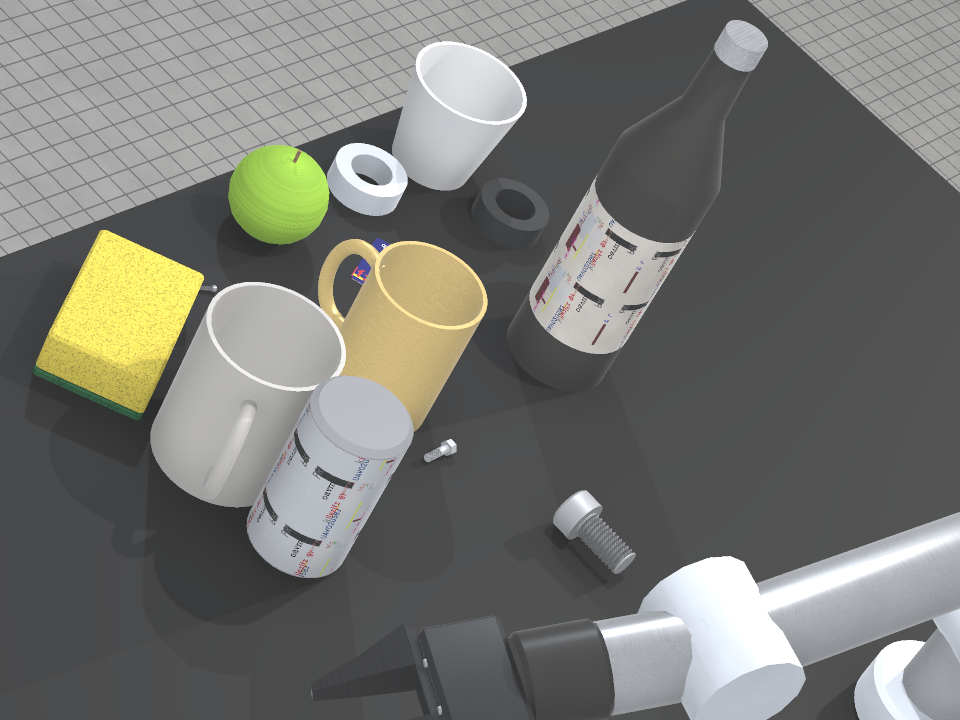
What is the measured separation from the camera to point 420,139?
6.451ft

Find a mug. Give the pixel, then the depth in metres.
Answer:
(397, 334), 1.731 metres

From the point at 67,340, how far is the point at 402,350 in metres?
0.21

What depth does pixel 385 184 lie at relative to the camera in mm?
1968

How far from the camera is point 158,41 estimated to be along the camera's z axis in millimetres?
3139

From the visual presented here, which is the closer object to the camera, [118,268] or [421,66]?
[118,268]

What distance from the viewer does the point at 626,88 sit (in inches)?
86.09

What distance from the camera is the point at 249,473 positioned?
1.68m

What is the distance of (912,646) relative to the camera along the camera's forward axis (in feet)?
5.92

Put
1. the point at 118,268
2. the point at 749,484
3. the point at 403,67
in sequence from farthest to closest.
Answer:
1. the point at 403,67
2. the point at 749,484
3. the point at 118,268

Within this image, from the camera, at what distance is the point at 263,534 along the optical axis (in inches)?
65.50

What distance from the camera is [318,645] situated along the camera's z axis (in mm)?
1645

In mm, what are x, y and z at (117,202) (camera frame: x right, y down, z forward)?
(-389, -169, 2920)

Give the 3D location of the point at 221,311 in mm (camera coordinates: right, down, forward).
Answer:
(-160, -30, 1679)

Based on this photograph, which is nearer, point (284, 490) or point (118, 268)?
point (284, 490)

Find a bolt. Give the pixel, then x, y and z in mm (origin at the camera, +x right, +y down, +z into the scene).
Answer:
(442,450), at (-25, 60, 1797)

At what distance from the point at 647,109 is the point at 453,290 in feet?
1.46

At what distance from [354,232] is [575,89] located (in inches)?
12.18

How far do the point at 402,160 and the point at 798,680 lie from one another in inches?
24.56
